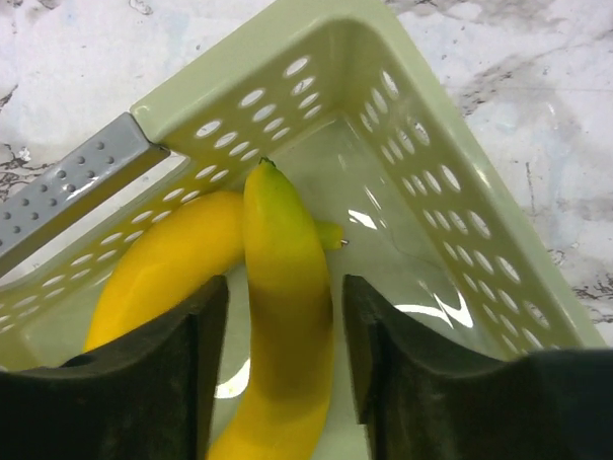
Is the surface at 360,378 nearer the camera than the surface at 33,300, or is it the reverse?
The surface at 360,378.
Distance between the surface at 177,77 and the surface at 72,321 please
In centimetres, please. Spell it out.
Fifteen centimetres.
Which would the camera see as farther away: the surface at 72,321 or the surface at 137,361?
The surface at 72,321.
What is the distance between the camera and the surface at 177,77? In centimetres, please. Spell it out.
Ten centimetres.
